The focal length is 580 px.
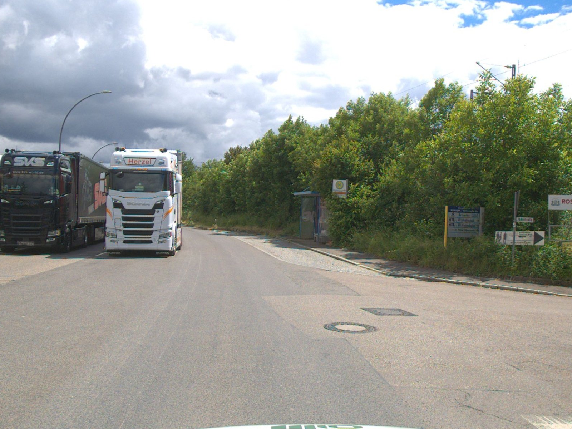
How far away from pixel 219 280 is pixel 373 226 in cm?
1504

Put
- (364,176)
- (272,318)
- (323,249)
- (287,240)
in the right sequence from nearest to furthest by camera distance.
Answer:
(272,318) < (323,249) < (364,176) < (287,240)

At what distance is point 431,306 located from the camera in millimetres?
11053

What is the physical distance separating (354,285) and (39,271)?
327 inches

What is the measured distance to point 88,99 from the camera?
4319 centimetres

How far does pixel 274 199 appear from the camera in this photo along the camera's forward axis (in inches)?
1895

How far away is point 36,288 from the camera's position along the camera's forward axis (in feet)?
39.3

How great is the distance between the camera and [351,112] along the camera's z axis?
35653 millimetres

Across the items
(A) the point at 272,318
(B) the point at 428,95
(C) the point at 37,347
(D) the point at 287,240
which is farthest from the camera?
(D) the point at 287,240

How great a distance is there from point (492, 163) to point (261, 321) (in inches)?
635

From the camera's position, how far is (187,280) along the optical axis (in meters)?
14.2

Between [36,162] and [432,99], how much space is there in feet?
55.0

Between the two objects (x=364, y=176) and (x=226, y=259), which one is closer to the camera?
(x=226, y=259)

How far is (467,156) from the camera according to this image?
74.2ft

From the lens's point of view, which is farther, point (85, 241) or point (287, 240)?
point (287, 240)

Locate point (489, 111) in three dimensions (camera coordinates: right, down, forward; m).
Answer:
(7.32, -3.52, 20.70)

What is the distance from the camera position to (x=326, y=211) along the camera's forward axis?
3210cm

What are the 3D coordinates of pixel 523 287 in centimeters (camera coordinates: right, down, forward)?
(667, 195, 1624)

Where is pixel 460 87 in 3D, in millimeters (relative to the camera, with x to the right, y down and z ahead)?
(7785, -5431, 25738)

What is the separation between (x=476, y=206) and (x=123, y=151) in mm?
13375

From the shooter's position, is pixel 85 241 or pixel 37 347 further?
pixel 85 241

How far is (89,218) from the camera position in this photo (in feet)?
89.0

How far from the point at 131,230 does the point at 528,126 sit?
14.7 metres
